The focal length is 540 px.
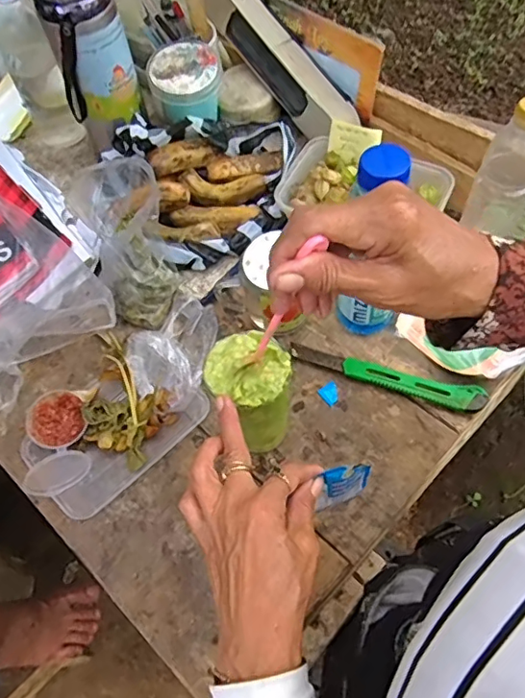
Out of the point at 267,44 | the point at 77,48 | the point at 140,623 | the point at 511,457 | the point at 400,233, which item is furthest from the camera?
the point at 511,457

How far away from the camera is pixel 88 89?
610 millimetres

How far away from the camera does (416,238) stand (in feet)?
0.85

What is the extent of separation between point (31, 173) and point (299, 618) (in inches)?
24.62

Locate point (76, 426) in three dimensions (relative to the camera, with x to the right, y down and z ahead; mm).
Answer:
(-188, 79, 549)

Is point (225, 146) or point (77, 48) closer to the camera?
point (77, 48)

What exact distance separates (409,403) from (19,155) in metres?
0.59

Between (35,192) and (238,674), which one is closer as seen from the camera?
(238,674)

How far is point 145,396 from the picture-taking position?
1.777ft

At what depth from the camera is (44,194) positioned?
67.7 centimetres

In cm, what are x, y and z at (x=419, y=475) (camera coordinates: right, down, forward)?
(14.7, 11.9, 50.4)

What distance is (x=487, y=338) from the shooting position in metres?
0.30

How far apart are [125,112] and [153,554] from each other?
49.2 cm

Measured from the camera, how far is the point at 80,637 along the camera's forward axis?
0.85 metres

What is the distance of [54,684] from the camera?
118.1cm

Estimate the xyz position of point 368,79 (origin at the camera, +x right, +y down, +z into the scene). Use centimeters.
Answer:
(12.2, -31.0, 62.6)

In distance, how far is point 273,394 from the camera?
41.7 cm

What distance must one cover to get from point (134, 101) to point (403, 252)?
504 millimetres

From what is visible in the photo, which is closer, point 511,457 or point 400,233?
point 400,233

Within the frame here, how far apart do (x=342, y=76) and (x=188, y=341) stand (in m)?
0.38

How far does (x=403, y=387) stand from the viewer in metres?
0.54

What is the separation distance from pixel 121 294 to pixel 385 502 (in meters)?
0.35

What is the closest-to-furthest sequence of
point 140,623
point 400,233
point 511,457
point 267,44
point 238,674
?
point 400,233 < point 238,674 < point 140,623 < point 267,44 < point 511,457
